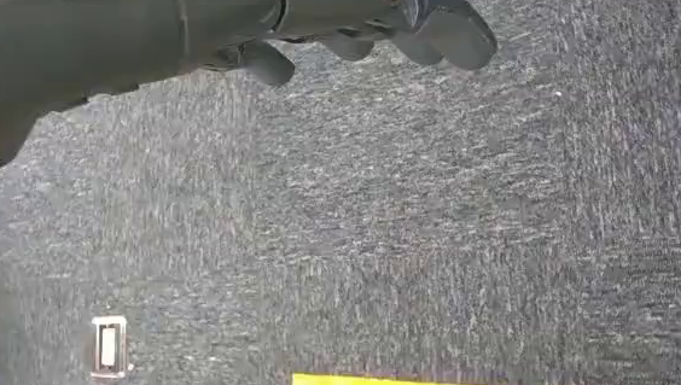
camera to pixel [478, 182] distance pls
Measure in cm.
59.3 cm
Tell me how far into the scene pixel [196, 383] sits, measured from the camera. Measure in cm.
81.9 cm
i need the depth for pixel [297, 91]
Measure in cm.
77.7 cm
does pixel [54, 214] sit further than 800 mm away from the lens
Yes
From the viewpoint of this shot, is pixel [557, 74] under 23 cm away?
No
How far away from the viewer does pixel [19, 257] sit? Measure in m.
1.197 m
